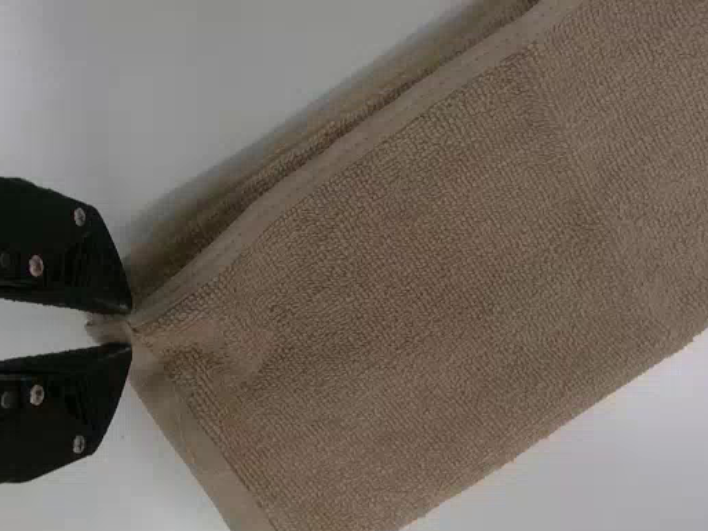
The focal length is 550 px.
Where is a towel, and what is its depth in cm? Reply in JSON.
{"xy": [418, 304], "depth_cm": 22.1}
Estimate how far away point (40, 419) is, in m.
0.137
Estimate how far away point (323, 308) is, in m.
0.216
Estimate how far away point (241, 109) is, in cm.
19.6
